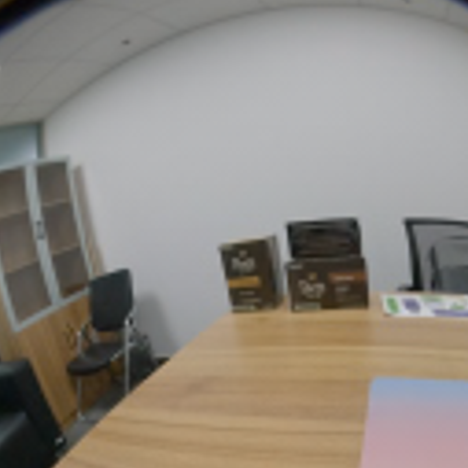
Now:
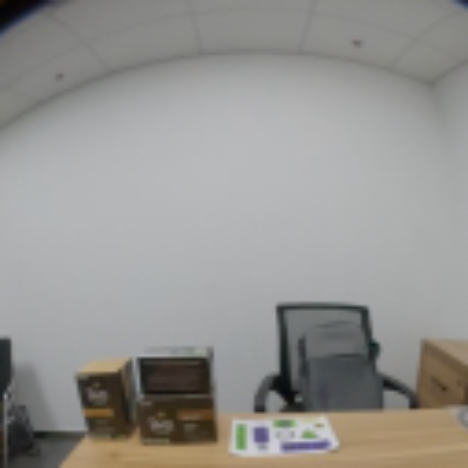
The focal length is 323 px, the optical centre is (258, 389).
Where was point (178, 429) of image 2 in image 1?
[330, 292]
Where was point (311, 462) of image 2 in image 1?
[462, 325]
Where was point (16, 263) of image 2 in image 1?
[128, 201]
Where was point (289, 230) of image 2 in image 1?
[404, 153]
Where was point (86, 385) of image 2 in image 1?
[231, 255]
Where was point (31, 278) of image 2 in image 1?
[146, 212]
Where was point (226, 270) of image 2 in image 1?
[348, 190]
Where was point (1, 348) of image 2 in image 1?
[119, 279]
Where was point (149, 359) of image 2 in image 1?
[297, 223]
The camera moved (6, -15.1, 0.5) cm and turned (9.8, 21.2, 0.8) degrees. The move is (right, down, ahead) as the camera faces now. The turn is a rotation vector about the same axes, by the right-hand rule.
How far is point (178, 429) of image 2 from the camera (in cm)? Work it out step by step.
Match in image 1: (330, 292)
Lens distortion: too large to triangulate
Estimated depth ≈ 58.8 cm
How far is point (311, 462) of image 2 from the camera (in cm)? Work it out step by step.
Match in image 1: (462, 325)
Lens distortion: too large to triangulate
Estimated depth ≈ 54.3 cm
